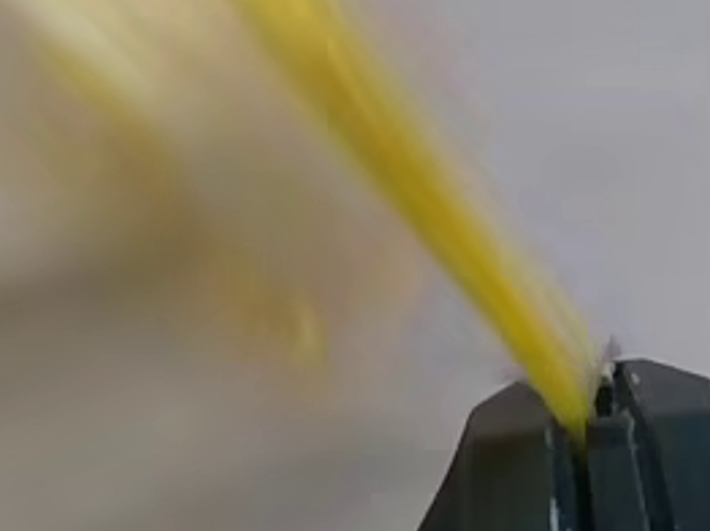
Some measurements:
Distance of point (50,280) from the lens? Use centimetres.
13.2 centimetres

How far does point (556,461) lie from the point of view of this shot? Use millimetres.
78 millimetres

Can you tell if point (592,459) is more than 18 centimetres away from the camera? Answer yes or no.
no

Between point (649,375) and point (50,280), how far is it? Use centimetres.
7.6 centimetres

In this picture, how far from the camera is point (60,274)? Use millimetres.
133 millimetres

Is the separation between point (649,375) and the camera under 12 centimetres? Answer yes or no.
yes

